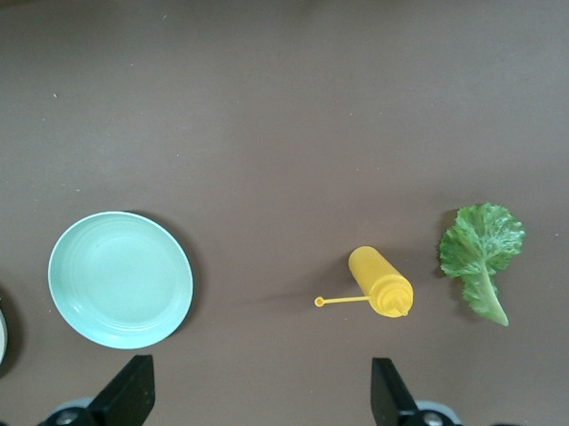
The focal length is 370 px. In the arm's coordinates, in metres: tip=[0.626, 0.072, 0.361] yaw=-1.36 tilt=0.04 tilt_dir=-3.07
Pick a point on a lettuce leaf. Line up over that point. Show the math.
Lettuce leaf: at (478, 246)
Where the gripper would land: (281, 232)
Offset right in the picture ≈ 0.270 m
Offset up in the picture ≈ -0.020 m
Picture right, in the arm's axes = (cos(yaw), sin(yaw)) = (cos(-1.36), sin(-1.36)) = (0.209, -0.978)
Picture up, in the arm's axes = (-sin(yaw), cos(yaw)) = (0.978, 0.209)
Move = offset right × picture right + offset up × picture up = 0.270 × (0.209, -0.978) + (-0.020) × (0.978, 0.209) = (0.037, -0.268) m
Target = tip + move = (0.626, 0.072) + (0.037, -0.268) = (0.663, -0.196) m
Length of the move = √(0.037² + (-0.268)²) = 0.271 m
Lined up to begin with (within 0.02 m)? 0.271 ≥ 0.02, so no
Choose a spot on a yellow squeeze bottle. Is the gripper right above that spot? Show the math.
Yellow squeeze bottle: at (389, 292)
Where the gripper would land: (281, 232)
Offset right in the picture ≈ 0.114 m
Offset up in the picture ≈ -0.041 m
Picture right, in the arm's axes = (cos(yaw), sin(yaw)) = (cos(-1.36), sin(-1.36)) = (0.209, -0.978)
Picture up, in the arm's axes = (-sin(yaw), cos(yaw)) = (0.978, 0.209)
Move = offset right × picture right + offset up × picture up = 0.114 × (0.209, -0.978) + (-0.041) × (0.978, 0.209) = (-0.016, -0.120) m
Target = tip + move = (0.626, 0.072) + (-0.016, -0.120) = (0.610, -0.048) m
Length of the move = √((-0.016)² + (-0.120)²) = 0.121 m
Lined up (within 0.02 m)? 0.121 ≥ 0.02, so no
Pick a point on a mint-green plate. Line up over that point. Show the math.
Mint-green plate: at (119, 272)
Where the gripper would land: (281, 232)
Offset right in the picture ≈ -0.233 m
Offset up in the picture ≈ -0.052 m
Picture right, in the arm's axes = (cos(yaw), sin(yaw)) = (cos(-1.36), sin(-1.36)) = (0.209, -0.978)
Picture up, in the arm's axes = (-sin(yaw), cos(yaw)) = (0.978, 0.209)
Move = offset right × picture right + offset up × picture up = -0.233 × (0.209, -0.978) + (-0.052) × (0.978, 0.209) = (-0.100, 0.217) m
Target = tip + move = (0.626, 0.072) + (-0.100, 0.217) = (0.526, 0.289) m
Length of the move = √((-0.100)² + 0.217²) = 0.239 m
Lined up to begin with (within 0.02 m)? 0.239 ≥ 0.02, so no
